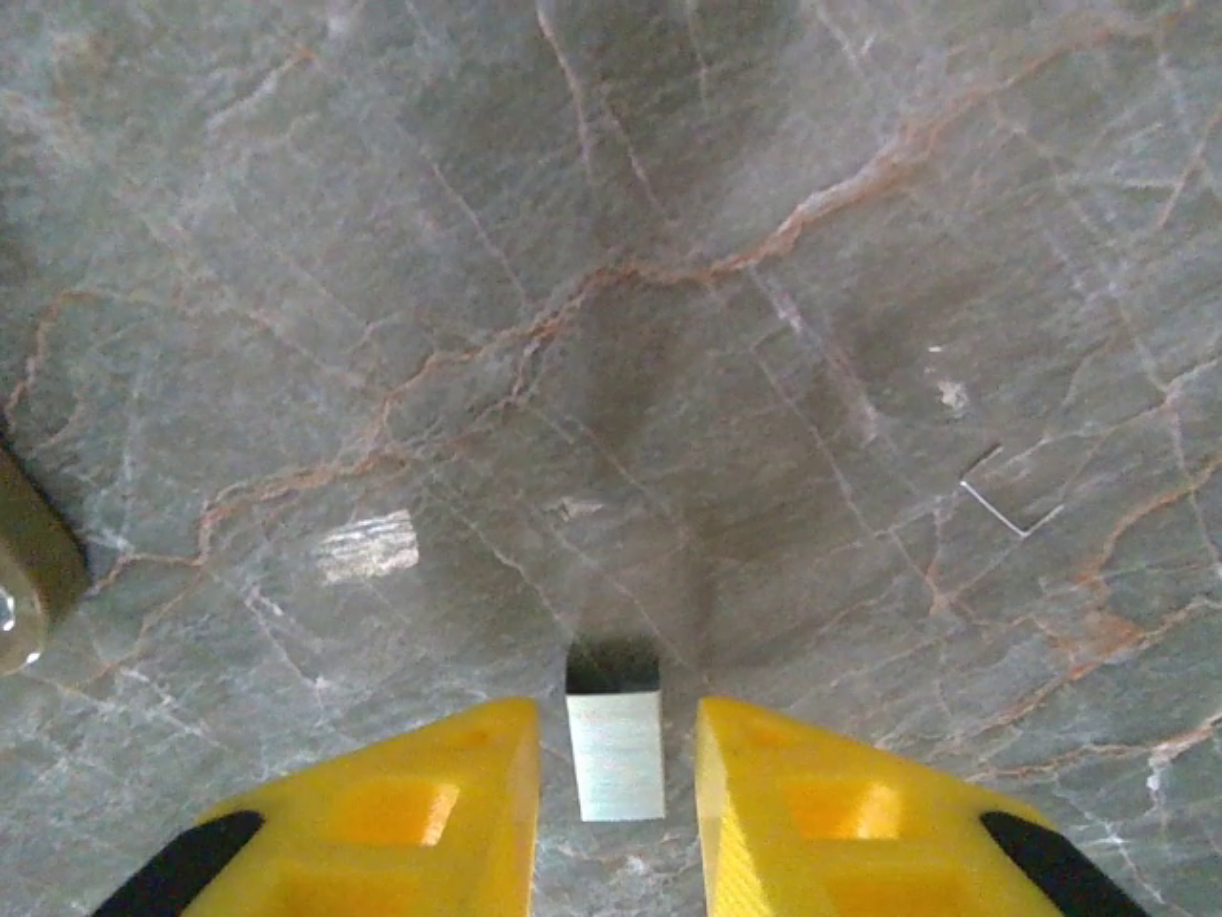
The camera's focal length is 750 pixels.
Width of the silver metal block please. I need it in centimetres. 1.2
